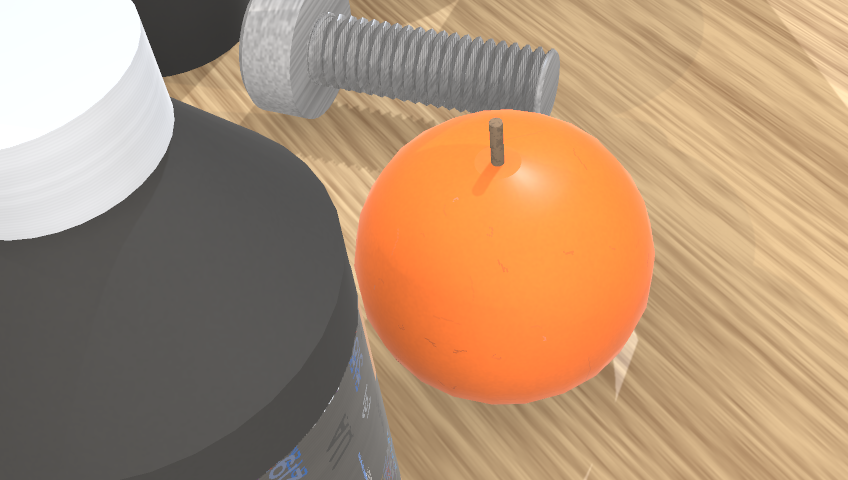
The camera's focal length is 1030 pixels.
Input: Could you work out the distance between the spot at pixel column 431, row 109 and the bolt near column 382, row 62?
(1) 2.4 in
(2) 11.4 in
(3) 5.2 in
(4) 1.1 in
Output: 4
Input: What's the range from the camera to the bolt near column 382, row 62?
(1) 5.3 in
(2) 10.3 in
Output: 2
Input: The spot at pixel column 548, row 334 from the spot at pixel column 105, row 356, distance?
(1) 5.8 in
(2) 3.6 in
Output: 2
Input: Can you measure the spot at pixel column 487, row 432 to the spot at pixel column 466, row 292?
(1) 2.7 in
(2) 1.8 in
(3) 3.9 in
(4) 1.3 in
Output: 2
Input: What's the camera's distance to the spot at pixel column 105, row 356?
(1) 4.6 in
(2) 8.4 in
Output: 1
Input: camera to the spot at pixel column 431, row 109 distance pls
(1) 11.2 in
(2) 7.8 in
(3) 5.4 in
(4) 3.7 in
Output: 1
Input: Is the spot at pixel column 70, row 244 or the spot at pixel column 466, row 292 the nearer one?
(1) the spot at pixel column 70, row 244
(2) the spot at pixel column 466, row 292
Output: 1
